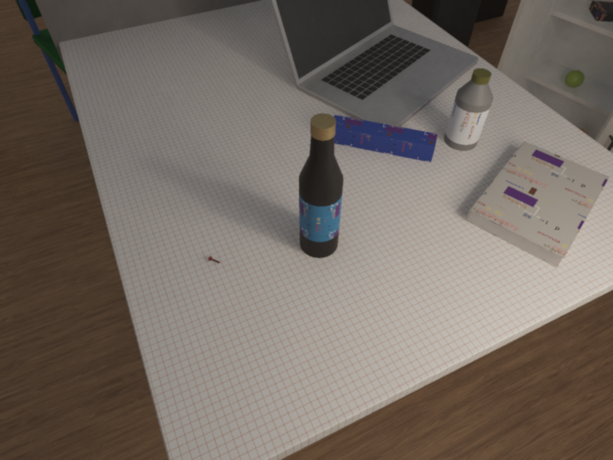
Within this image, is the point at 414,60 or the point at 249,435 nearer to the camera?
the point at 249,435

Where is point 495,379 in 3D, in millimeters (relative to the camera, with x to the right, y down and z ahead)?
(611, 485, 1490)

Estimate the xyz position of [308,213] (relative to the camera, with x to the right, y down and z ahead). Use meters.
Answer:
(0.003, -0.023, 0.630)

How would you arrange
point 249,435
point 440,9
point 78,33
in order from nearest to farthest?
1. point 249,435
2. point 78,33
3. point 440,9

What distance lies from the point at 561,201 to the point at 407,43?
1.812 feet

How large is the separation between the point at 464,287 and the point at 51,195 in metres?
1.925

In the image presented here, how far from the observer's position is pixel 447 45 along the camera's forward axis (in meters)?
1.083

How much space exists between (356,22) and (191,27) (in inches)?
16.48

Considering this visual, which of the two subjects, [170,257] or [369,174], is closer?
[170,257]

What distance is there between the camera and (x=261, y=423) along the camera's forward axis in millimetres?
544

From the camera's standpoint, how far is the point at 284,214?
75.7cm

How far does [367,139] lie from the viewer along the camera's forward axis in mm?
841

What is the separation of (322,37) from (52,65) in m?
1.682

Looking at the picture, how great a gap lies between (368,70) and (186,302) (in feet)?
2.151

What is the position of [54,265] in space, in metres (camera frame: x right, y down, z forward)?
(-0.975, 0.138, 1.778)

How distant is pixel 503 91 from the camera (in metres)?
0.983

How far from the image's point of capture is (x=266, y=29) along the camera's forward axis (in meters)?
1.156

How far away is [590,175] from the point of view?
0.780 metres

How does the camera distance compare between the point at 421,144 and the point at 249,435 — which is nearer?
the point at 249,435

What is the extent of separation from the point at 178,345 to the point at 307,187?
0.269 meters

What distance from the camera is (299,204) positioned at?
2.093 feet

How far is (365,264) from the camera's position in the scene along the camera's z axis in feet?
2.273

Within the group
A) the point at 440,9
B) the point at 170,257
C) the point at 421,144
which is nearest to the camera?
the point at 170,257
